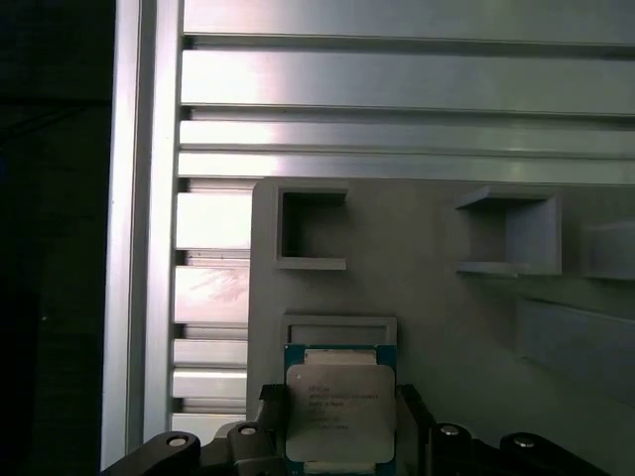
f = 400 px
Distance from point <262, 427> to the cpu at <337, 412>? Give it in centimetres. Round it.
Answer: approx. 5 cm
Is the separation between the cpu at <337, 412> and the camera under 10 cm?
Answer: no
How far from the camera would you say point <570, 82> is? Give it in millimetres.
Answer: approx. 217 mm
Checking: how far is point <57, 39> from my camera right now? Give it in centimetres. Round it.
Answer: approx. 106 cm
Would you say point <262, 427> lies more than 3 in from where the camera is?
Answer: yes
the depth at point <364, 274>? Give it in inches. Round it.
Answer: approx. 8 in
